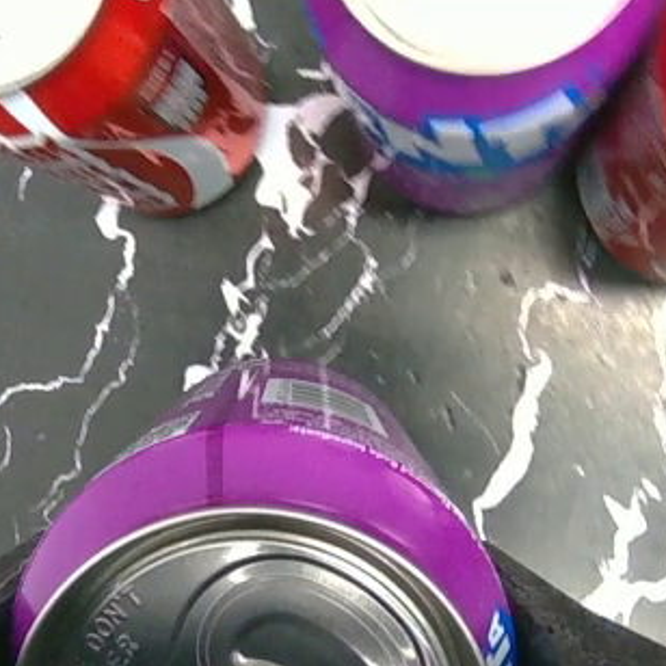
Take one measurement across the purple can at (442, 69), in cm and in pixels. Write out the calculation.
Actual span ≈ 5.1 cm
Edges: (331, 69), (625, 69)
Span in the image = 625 − 331 = 294 px
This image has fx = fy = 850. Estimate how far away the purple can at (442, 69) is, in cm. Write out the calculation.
Depth = focal length × actual span / span in the image = 850 × 5.1 / 294 = 14.7 cm
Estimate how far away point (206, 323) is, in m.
0.267
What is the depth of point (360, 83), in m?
0.151
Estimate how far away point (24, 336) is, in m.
0.279
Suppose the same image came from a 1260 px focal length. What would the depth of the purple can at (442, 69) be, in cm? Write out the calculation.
Depth = focal length × actual span / span in the image = 1260 × 5.1 / 294 = 21.9 cm
